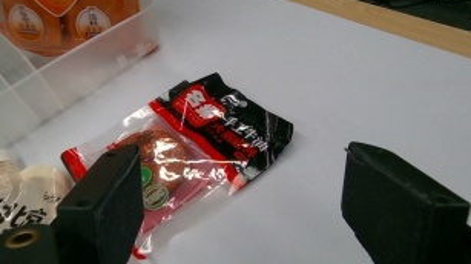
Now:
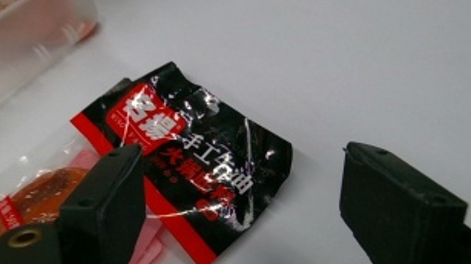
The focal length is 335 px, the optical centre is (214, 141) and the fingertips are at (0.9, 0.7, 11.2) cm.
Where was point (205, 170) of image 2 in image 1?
[239, 137]
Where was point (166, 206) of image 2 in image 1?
[215, 154]
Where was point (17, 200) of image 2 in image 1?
[121, 145]
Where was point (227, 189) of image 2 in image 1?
[252, 148]
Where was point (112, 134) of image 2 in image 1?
[178, 113]
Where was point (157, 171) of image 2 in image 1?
[208, 135]
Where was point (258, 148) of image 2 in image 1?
[273, 127]
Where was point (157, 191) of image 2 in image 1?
[209, 145]
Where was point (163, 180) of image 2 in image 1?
[213, 140]
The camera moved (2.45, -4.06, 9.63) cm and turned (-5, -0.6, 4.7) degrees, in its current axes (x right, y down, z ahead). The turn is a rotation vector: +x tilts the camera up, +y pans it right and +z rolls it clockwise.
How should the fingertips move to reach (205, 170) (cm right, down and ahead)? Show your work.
In image 1: (239, 137)
Lens distortion: small
Without the rotation = (239, 137) rotated by (5, 0.6, -4.7) degrees = (241, 105)
Disparity in y = 105 - 170 = -65 px
Pixels from centre = 105 - 141 = -36 px
Depth = (focal length × move down - pixels from centre × move ahead) / disparity = (335 × (-4.06) - (-36) × 9.63) / (-65) = (-1360.1 - (-346.68)) / (-65) = -1013.42 / (-65) = 15.6 cm
Right of the camera = (x - centre x) × depth / focal length = (205 - 214) × 15.6 / 335 = -0.4 cm
Down from the camera = (y - centre y) × depth / focal length = (170 - 141) × 15.6 / 335 = 1.4 cm
Offset = (right, down, depth) - fingertips = (-0.4, 1.4, 15.6) - (0.9, 0.7, 11.2) = (-1.3, 0.7, 4.4) cm
Between the fingers? no
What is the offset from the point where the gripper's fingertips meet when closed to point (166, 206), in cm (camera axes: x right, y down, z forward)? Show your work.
In image 1: (215, 154)
Lens distortion: small
Without the rotation = (215, 154) rotated by (5, 0.6, -4.7) degrees = (218, 125)
Disparity in y = 125 - 206 = -81 px
Pixels from centre = 125 - 141 = -16 px
Depth = (focal length × move down - pixels from centre × move ahead) / disparity = (335 × (-4.06) - (-16) × 9.63) / (-81) = (-1360.1 - (-154.08)) / (-81) = -1206.02 / (-81) = 14.9 cm
Right of the camera = (x - centre x) × depth / focal length = (166 - 214) × 14.9 / 335 = -2.1 cm
Down from the camera = (y - centre y) × depth / focal length = (206 - 141) × 14.9 / 335 = 2.9 cm
Offset = (right, down, depth) - fingertips = (-2.1, 2.9, 14.9) - (0.9, 0.7, 11.2) = (-3.0, 2.2, 3.7) cm
Between the fingers? no
